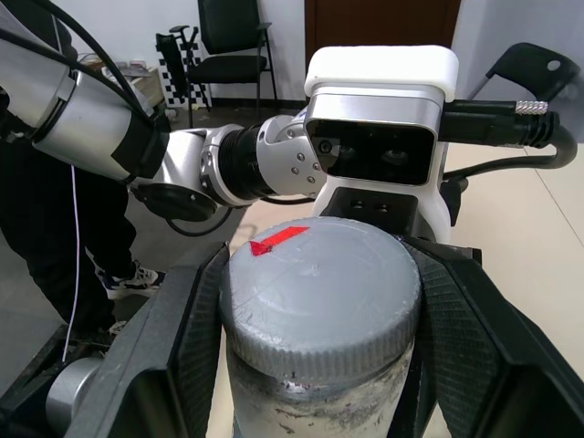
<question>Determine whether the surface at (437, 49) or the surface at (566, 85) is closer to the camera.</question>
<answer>The surface at (437, 49) is closer.</answer>
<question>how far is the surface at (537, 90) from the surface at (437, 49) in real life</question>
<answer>Around 122.9 centimeters, point to point.</answer>
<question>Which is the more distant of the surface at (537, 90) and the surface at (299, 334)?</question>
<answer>My answer is the surface at (537, 90).</answer>
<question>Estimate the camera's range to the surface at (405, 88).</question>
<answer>That's 11.2 centimeters.</answer>
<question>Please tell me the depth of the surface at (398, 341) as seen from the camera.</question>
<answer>Roughly 7.3 centimeters.</answer>
